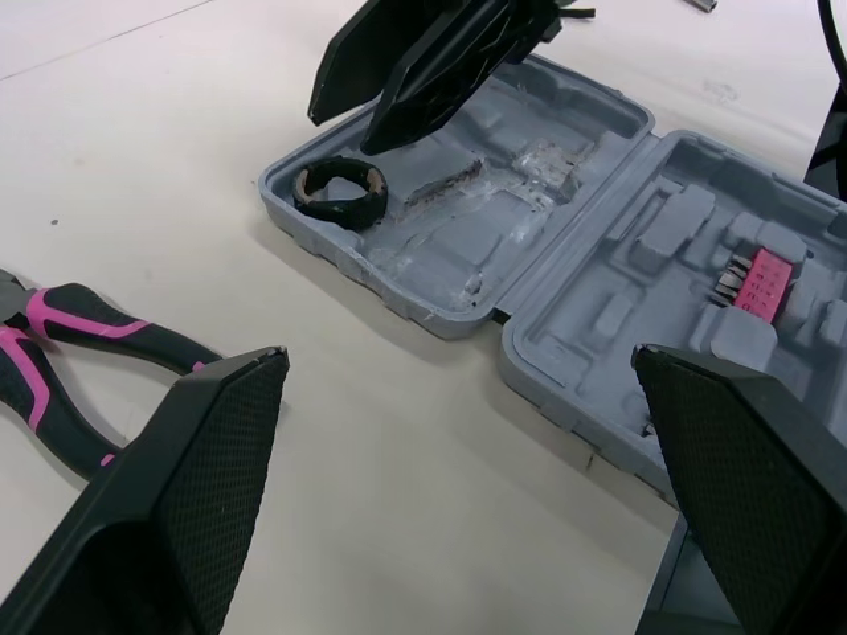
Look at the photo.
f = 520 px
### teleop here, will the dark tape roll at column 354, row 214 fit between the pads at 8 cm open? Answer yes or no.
yes

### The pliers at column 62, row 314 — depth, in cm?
approx. 18.2 cm

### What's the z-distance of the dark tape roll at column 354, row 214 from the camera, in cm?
approx. 22.5 cm

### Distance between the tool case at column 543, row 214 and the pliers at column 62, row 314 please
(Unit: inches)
approx. 8.1 in

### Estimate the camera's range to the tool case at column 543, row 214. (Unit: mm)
approx. 255 mm

